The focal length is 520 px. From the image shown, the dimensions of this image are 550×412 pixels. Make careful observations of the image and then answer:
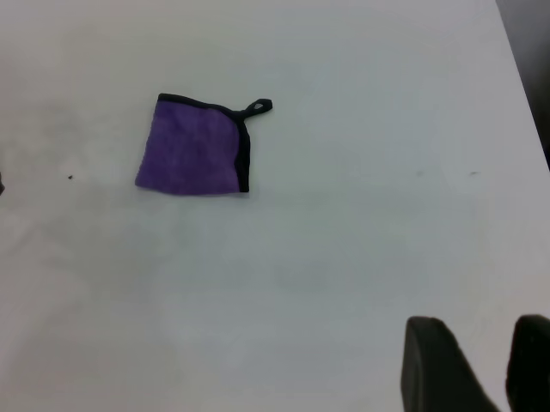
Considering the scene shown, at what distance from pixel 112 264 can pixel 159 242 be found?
49 millimetres

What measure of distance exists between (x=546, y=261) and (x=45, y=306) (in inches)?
18.89

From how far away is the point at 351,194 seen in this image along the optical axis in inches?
21.78

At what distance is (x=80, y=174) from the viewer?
21.97 inches

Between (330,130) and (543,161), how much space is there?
23.5 cm

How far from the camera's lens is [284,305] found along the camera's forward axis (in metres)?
0.490

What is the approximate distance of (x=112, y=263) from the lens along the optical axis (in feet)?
1.664

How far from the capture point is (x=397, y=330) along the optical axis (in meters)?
0.481

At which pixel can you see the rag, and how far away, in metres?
(193,156), 0.561 metres

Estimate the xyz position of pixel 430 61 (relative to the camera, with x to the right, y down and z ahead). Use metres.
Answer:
(0.199, -0.185, 0.653)

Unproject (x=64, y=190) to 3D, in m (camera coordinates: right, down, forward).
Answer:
(-0.214, -0.020, 0.547)

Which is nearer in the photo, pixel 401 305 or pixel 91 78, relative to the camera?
pixel 401 305

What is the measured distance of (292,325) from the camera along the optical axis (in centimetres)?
48.1

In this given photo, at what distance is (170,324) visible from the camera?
47.9 cm

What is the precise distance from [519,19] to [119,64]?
608mm

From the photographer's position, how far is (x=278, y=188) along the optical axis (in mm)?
555

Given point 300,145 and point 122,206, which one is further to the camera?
point 300,145

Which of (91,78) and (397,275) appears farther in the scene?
(91,78)
